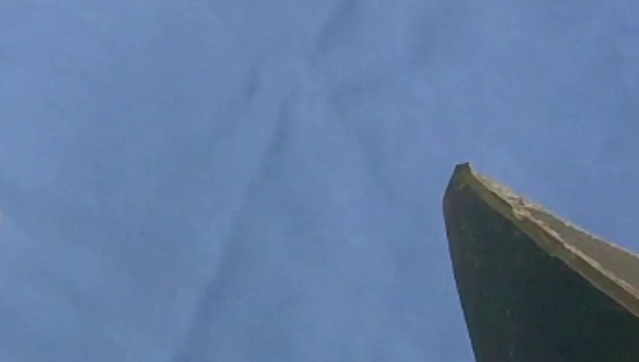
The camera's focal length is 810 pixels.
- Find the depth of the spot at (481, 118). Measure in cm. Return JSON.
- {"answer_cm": 46.2}
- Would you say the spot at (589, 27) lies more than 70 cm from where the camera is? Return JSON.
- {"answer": false}
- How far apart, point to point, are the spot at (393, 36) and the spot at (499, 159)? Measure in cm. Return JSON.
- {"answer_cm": 9.1}
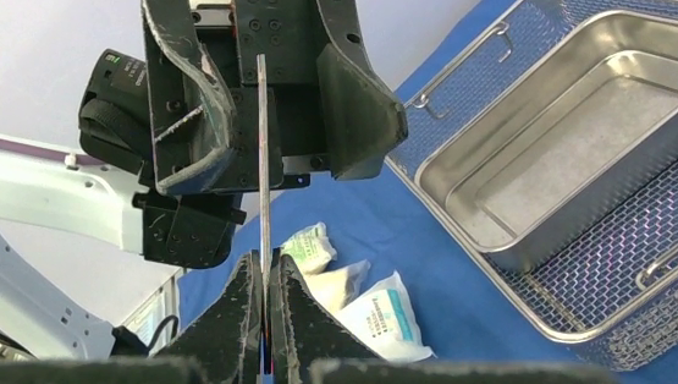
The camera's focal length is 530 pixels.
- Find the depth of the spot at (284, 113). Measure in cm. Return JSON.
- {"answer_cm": 26.4}
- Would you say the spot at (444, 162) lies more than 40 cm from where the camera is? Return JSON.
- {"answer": true}
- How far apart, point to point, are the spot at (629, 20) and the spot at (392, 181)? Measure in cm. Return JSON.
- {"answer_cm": 27.6}
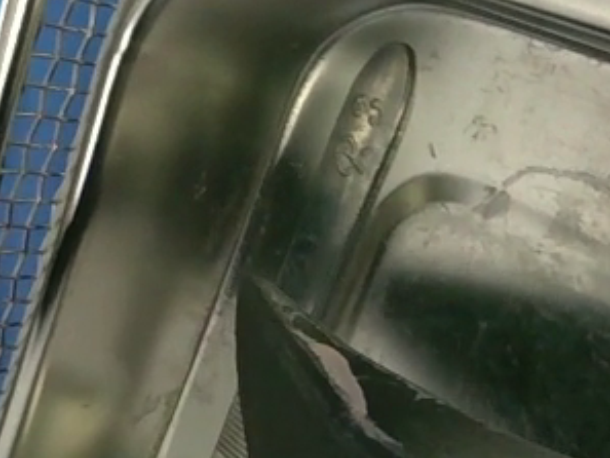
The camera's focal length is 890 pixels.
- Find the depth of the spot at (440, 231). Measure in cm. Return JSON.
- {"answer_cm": 15.5}
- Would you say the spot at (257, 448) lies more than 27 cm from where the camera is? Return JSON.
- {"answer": false}
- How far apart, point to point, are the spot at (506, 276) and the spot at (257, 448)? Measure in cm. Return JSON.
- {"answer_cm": 4.8}
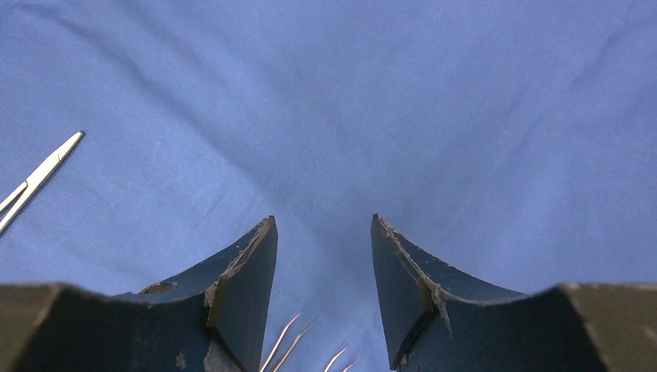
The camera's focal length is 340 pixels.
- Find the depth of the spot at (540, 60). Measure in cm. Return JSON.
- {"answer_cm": 25.8}
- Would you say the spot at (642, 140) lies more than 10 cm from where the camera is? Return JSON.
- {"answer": true}
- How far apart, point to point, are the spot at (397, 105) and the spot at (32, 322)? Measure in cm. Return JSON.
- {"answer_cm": 23.5}
